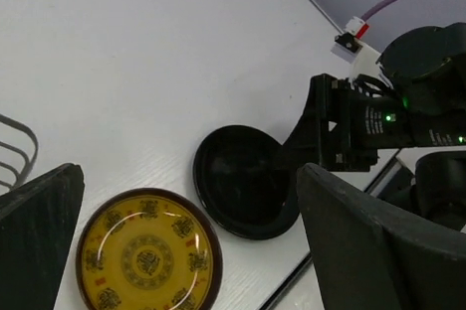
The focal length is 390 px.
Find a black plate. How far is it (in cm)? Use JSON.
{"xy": [249, 198], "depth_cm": 47.4}
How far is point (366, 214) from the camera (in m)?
0.092
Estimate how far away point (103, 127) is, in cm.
45.2
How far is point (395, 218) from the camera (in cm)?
8.9
